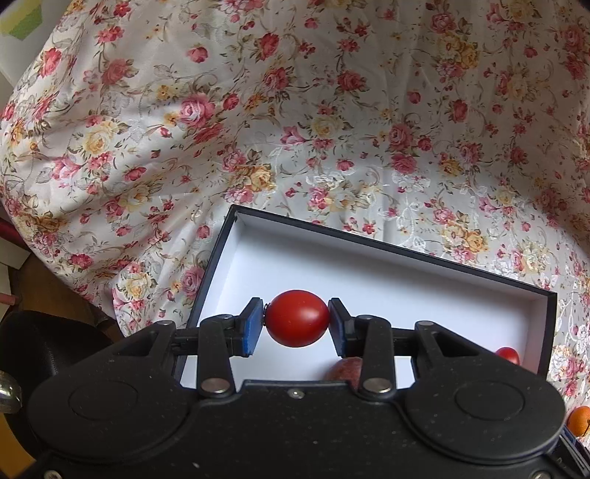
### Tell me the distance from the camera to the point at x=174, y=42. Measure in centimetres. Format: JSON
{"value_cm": 14.4}

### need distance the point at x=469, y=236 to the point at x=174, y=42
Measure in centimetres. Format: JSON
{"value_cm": 32.1}

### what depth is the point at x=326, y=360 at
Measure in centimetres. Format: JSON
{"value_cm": 21.4}

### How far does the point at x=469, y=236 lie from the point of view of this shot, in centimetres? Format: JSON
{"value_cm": 25.2}

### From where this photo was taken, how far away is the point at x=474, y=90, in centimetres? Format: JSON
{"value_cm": 21.2}

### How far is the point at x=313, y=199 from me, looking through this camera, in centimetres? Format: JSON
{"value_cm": 27.0}

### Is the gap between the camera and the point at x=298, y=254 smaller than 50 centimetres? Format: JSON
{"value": true}

